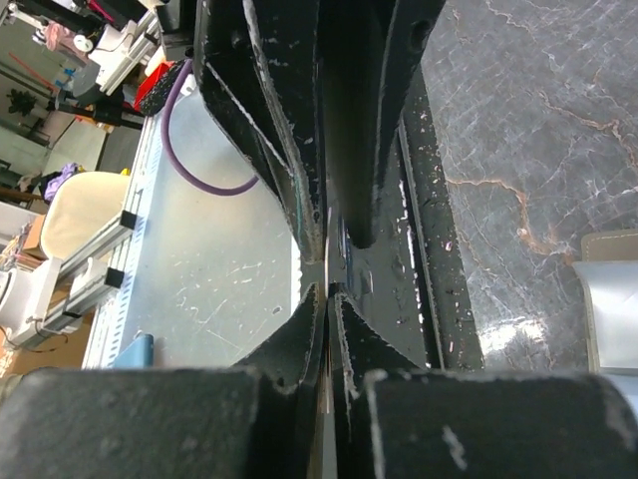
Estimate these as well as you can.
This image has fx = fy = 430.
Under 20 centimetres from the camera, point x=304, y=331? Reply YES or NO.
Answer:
YES
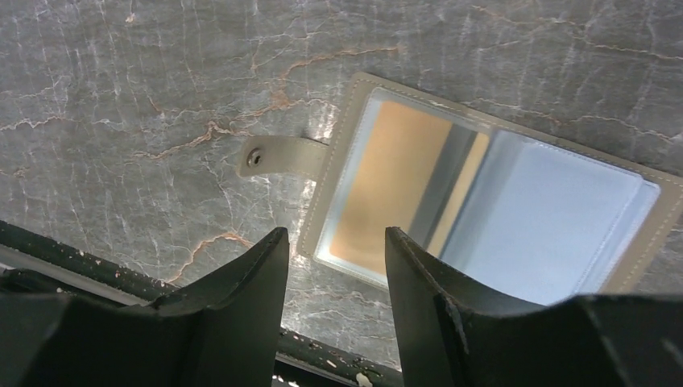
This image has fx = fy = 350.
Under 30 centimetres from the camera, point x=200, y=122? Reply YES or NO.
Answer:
YES
